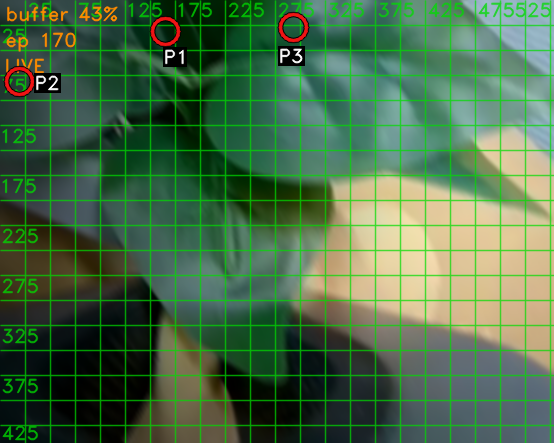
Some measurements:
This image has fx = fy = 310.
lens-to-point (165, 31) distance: 0.084 metres.
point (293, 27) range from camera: 0.078 metres.
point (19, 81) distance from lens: 0.061 metres.
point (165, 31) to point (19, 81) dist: 0.050 metres.
